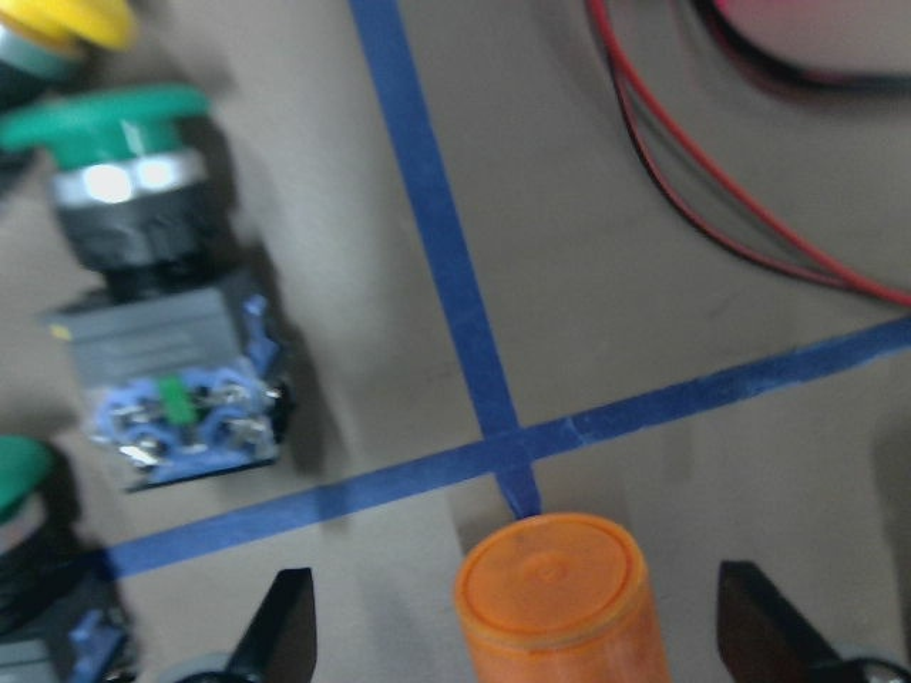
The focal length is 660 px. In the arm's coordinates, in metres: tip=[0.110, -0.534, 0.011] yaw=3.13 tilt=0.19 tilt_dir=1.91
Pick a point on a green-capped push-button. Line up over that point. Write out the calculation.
Green-capped push-button: pixel (118, 124)
Spot straight below the gripper: (498, 526)
Gap right in the picture: about -0.080 m
Gap up in the picture: about 0.106 m
Picture right, in the arm's axes = (cos(yaw), sin(yaw)) = (cos(3.13), sin(3.13)) = (-1.000, 0.012)
Picture up, in the arm's axes = (-sin(yaw), cos(yaw)) = (-0.012, -1.000)
Move = gap right * picture right + gap up * picture up = -0.080 * (-1.000, 0.012) + 0.106 * (-0.012, -1.000) = (0.079, -0.107) m
Target = tip + move = (0.110, -0.534) + (0.079, -0.107) = (0.189, -0.641) m
Length of the move = sqrt(0.079^2 + (-0.107)^2) = 0.133 m
Lined up before moving (within 0.02 m)? 0.133 >= 0.02, so no
